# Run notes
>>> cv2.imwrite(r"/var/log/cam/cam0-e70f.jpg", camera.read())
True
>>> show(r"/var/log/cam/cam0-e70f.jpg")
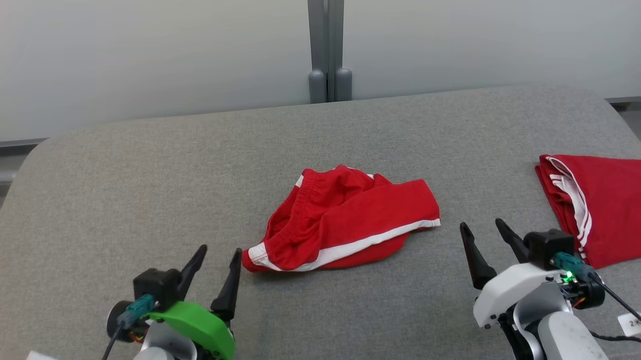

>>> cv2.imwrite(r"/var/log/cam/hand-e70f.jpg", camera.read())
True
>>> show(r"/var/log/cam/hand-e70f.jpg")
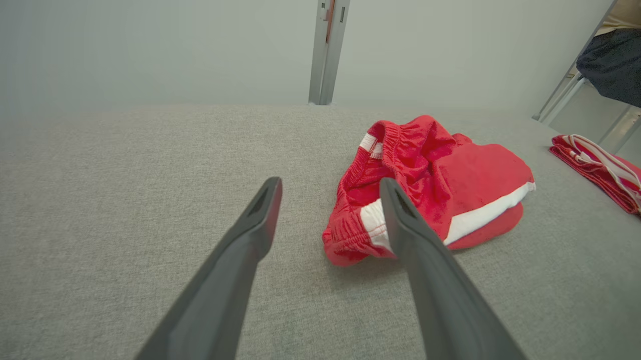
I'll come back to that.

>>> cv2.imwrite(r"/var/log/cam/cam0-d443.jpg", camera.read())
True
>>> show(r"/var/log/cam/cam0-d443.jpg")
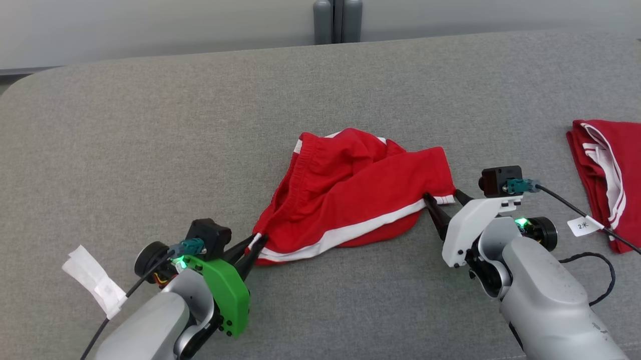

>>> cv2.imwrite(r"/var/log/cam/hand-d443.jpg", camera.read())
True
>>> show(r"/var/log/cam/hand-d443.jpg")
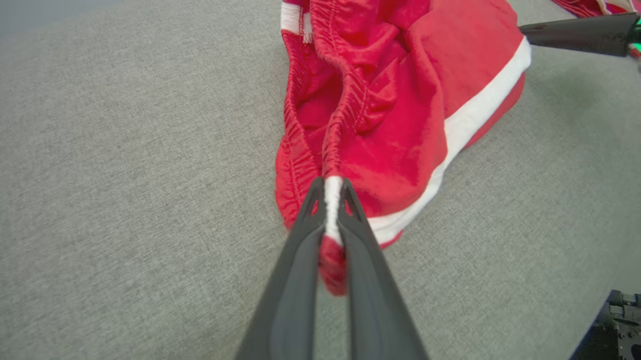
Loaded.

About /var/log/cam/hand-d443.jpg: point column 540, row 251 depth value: 0.151 m
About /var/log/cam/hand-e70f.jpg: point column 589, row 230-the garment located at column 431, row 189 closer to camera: the garment located at column 431, row 189
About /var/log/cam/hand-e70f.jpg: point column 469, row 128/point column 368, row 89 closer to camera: point column 469, row 128
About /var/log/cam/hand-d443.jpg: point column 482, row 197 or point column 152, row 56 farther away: point column 152, row 56
